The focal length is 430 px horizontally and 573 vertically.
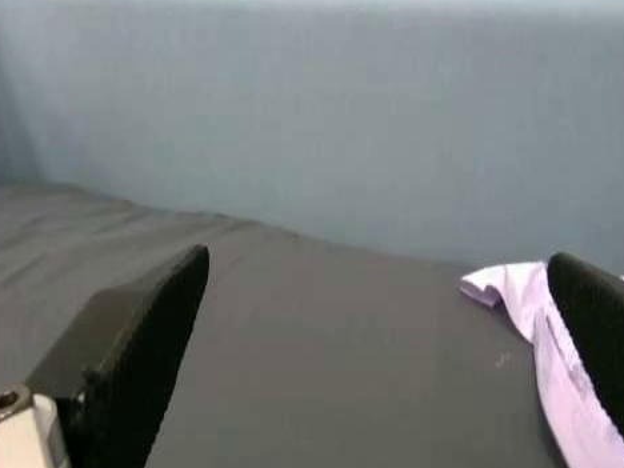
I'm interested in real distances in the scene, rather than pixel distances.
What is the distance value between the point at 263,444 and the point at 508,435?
25.0 cm

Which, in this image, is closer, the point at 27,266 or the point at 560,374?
the point at 560,374

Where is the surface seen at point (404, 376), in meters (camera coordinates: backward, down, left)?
(-0.489, 0.124, -0.108)

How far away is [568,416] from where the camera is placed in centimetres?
39.8

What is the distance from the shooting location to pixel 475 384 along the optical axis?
1.556 feet

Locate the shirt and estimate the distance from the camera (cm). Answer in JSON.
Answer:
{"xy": [562, 378], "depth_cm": 42.6}

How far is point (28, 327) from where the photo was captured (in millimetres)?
579

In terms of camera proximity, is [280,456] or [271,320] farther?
[271,320]

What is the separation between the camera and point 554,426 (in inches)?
15.85

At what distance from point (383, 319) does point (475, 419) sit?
0.168m

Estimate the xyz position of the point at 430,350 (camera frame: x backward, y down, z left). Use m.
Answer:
(-0.522, 0.108, -0.147)

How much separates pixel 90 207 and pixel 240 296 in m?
0.480

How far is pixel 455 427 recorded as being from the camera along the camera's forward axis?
43.2 centimetres

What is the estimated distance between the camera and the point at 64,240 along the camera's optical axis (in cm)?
77.8

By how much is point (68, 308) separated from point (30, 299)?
0.230ft

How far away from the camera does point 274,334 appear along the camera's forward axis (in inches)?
21.94

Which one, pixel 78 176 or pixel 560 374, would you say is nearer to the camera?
pixel 560 374

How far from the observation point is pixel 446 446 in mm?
416
